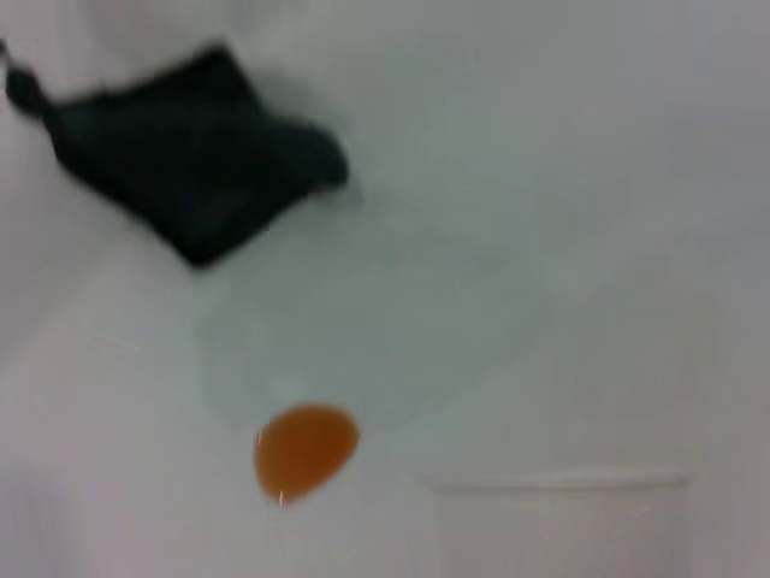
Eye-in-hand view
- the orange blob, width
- 40 mm
